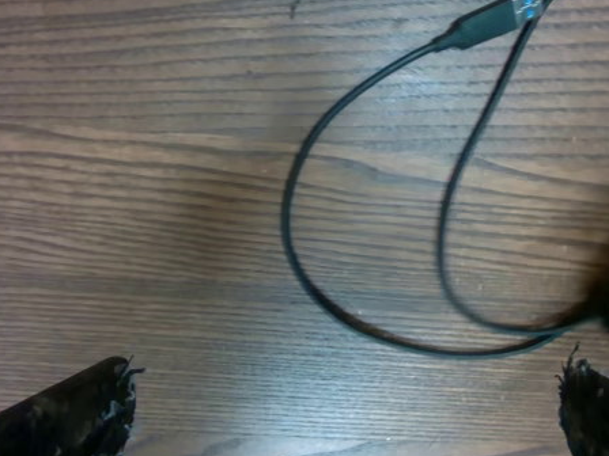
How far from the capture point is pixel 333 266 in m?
0.23

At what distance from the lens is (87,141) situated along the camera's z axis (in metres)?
0.22

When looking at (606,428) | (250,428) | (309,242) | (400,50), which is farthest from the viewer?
(250,428)

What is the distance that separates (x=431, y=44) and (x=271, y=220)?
11.4cm

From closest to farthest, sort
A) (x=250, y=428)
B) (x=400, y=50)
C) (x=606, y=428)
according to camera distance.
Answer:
1. (x=606, y=428)
2. (x=400, y=50)
3. (x=250, y=428)

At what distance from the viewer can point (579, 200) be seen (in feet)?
0.70

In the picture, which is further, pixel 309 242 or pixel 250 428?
pixel 250 428

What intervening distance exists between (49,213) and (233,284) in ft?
0.31

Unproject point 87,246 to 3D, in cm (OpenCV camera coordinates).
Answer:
(-10.7, 0.9, 23.3)

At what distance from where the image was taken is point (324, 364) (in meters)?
0.24

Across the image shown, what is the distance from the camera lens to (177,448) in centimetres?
25.6

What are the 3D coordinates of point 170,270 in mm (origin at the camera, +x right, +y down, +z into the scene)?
(-67, 22, 233)

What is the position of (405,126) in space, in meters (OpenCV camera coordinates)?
(0.049, -0.049, 0.211)

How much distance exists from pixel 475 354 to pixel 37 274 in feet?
0.76

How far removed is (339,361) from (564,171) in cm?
15.4

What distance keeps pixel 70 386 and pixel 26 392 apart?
0.690 feet

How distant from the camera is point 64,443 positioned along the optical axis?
78mm

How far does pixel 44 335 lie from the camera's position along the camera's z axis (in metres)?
0.24

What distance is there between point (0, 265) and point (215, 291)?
10.6cm

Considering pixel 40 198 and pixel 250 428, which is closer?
pixel 40 198

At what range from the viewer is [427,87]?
0.21 metres

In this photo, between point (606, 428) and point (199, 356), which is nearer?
point (606, 428)

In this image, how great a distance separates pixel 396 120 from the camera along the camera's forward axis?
0.21m
